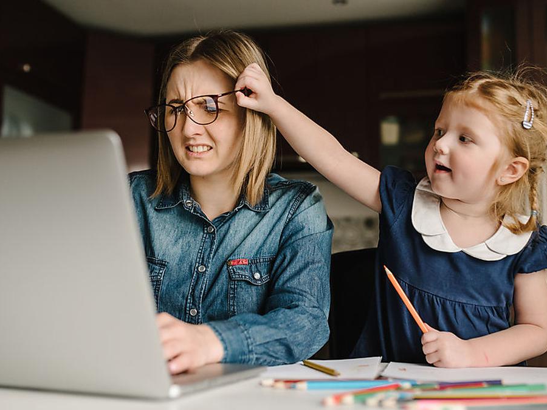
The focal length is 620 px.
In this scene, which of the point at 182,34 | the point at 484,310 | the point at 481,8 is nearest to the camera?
the point at 484,310

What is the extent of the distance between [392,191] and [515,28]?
224 cm

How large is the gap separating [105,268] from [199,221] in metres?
0.61

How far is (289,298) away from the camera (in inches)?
35.0

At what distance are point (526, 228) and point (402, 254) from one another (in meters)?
0.20

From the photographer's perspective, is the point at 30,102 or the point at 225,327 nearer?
the point at 225,327

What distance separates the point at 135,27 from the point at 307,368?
3.24 metres

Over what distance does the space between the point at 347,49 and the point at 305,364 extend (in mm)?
2915

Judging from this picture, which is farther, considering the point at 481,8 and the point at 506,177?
the point at 481,8

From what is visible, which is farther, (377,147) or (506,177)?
(377,147)

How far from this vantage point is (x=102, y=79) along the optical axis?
358 centimetres

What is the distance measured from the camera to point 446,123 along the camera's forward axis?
102 centimetres

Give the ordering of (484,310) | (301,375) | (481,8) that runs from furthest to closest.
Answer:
(481,8)
(484,310)
(301,375)

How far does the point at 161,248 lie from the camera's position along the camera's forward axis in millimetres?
1060

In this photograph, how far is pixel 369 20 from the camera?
3485 mm

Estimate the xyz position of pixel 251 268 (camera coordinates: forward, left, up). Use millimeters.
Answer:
(1000, 36, -103)

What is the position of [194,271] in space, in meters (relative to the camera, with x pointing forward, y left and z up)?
(1.03, 0.13, -0.11)

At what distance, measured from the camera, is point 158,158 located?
1.15 m

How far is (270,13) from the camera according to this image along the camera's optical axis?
3.40m

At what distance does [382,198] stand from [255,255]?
9.8 inches

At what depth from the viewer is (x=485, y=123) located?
99 centimetres

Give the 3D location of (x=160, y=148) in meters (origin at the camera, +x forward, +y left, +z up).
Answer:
(1.14, 0.21, 0.10)

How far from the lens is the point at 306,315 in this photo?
86 centimetres
